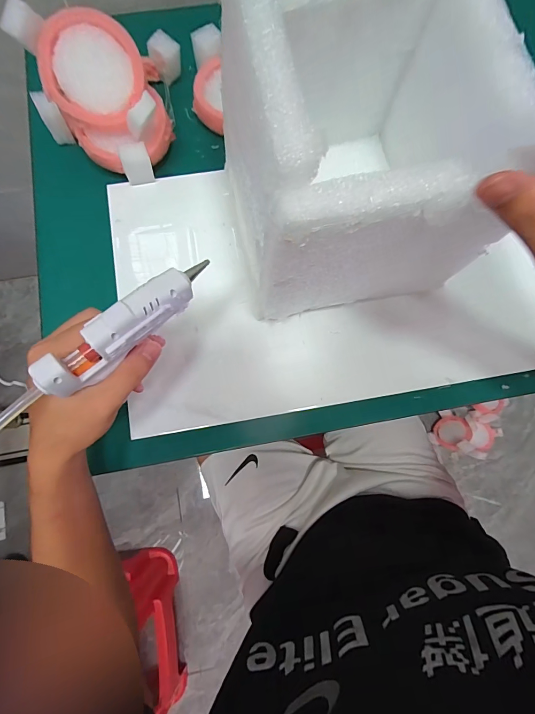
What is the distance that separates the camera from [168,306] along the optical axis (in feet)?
0.821

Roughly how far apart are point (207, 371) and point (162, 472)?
0.834 m

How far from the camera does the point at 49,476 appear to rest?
26.8cm

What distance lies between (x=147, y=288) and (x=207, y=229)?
0.654ft

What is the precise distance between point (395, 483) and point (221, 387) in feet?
0.962

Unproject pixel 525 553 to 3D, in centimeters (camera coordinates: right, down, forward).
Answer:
(84.6, 64.7, 116.4)

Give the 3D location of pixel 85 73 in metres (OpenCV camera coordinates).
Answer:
(-0.183, -0.284, 0.357)

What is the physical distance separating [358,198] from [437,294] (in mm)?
268

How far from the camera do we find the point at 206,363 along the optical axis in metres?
0.384

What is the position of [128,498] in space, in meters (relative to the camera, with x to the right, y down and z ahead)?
(-0.442, 0.449, 1.127)

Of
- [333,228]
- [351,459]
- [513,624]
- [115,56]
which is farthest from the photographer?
[351,459]

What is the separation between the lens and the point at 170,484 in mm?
1098

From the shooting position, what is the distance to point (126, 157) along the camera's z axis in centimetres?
37.7

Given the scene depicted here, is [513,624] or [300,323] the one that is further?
[300,323]

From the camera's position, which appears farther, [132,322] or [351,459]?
[351,459]

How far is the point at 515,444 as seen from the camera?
116.7cm

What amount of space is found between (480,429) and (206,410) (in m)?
1.059

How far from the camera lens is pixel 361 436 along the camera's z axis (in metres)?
0.520

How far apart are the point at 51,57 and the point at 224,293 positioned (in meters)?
0.279

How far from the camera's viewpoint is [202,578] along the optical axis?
41.59 inches

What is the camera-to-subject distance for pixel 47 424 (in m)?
0.259

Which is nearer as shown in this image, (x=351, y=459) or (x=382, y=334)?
(x=382, y=334)

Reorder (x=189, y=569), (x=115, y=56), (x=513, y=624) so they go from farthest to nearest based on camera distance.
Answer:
(x=189, y=569) > (x=115, y=56) > (x=513, y=624)
